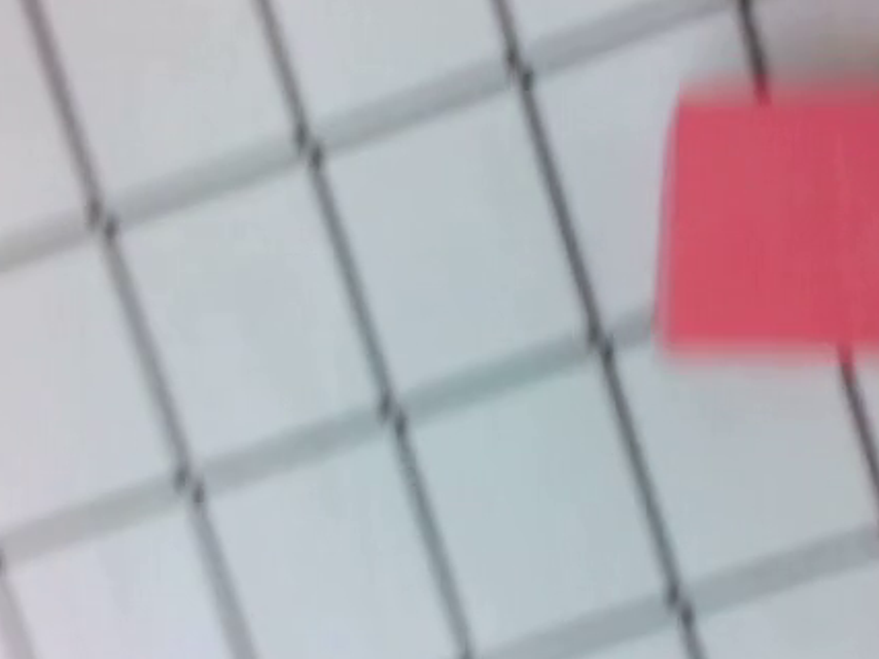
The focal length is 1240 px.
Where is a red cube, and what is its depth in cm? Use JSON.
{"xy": [787, 221], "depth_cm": 18.7}
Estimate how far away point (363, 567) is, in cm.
22.8
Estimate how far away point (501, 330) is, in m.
0.22
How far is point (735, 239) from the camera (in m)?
0.19
